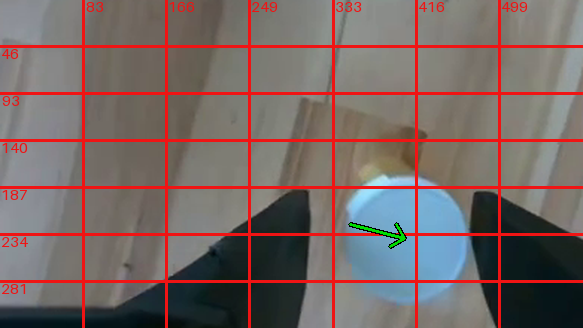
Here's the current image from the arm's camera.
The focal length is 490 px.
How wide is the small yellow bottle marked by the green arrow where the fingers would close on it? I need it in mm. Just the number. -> 26
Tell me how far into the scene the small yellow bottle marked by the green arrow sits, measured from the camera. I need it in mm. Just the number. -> 102
